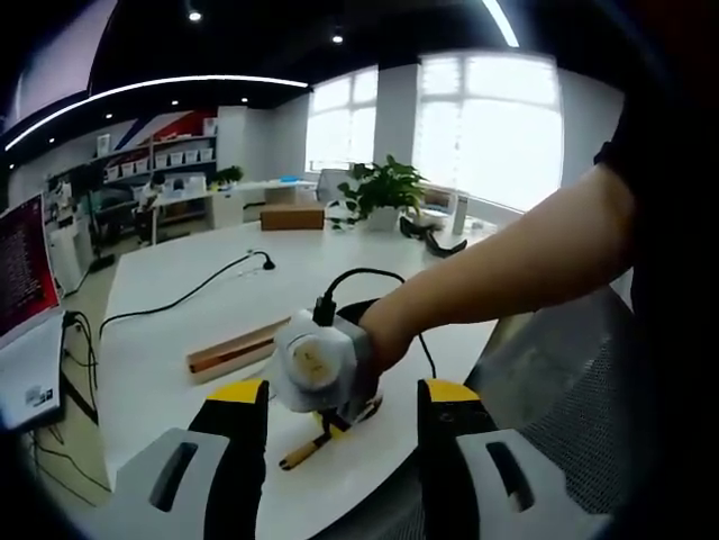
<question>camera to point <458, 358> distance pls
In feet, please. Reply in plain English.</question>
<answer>1.3 feet, roughly.</answer>
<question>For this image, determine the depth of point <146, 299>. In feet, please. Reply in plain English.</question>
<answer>About 1.5 feet.</answer>
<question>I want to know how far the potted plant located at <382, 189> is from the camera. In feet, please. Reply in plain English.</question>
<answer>Depth: 3.4 feet.</answer>
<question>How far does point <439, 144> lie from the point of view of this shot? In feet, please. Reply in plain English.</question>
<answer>About 7.4 feet.</answer>
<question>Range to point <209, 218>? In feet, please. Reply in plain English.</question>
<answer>Around 9.3 feet.</answer>
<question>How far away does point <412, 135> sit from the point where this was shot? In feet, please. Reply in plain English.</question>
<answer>About 8.0 feet from the camera.</answer>
